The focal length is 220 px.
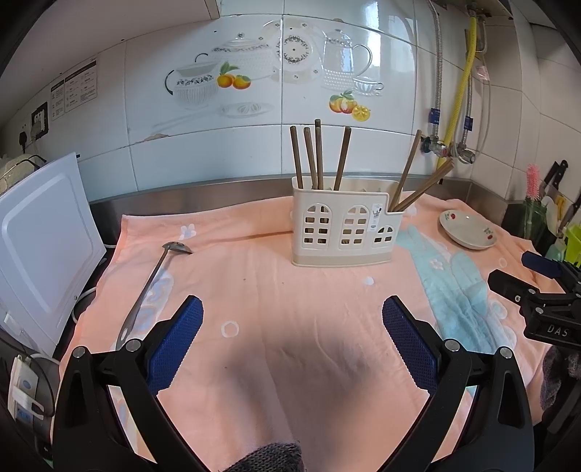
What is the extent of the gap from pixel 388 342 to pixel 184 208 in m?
0.442

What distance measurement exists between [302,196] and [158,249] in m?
0.308

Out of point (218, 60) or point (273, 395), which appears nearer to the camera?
point (273, 395)

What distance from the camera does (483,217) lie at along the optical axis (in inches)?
19.18

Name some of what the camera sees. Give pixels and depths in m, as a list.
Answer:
- peach towel [276, 327]: 0.279 m
- metal ladle [141, 299]: 0.281 m

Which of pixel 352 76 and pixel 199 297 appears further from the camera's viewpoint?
pixel 352 76

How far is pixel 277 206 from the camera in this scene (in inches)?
17.85

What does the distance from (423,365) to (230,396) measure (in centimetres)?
21.5

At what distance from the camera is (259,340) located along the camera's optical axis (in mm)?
260

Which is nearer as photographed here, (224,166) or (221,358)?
(221,358)

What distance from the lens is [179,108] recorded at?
34.2 centimetres

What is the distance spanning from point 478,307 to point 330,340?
11.16 inches

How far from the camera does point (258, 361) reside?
23.3 cm

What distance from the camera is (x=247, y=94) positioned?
360 mm

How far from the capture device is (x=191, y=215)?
17.11 inches

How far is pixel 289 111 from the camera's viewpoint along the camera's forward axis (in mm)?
396

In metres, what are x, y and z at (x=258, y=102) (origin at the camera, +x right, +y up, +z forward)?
(-0.066, 0.255, 0.373)

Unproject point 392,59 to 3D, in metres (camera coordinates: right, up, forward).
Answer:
(0.227, 0.399, 0.354)
